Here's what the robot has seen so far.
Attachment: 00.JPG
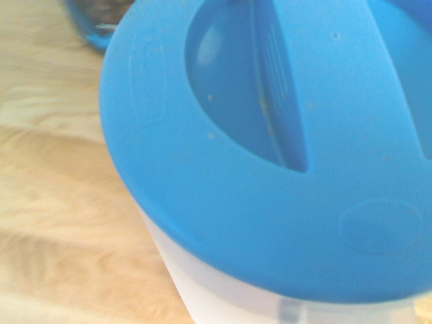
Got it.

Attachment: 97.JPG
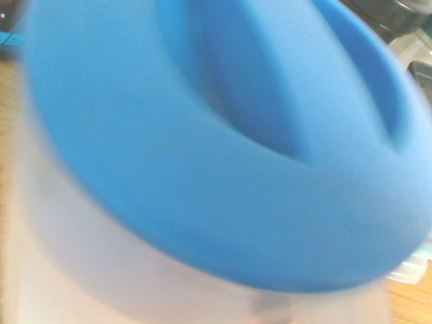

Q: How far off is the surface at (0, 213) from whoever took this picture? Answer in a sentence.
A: The distance between the camera and the surface at (0, 213) comes out to 317 mm.
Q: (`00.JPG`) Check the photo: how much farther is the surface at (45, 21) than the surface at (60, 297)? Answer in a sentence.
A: Compared with the surface at (60, 297), the surface at (45, 21) is farther from the lens by 129 mm.
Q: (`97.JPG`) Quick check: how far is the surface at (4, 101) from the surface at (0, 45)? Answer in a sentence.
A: Measured point to point, the surface at (4, 101) and the surface at (0, 45) are 58 mm apart.
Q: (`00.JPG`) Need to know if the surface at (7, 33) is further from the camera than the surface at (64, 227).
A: Yes.
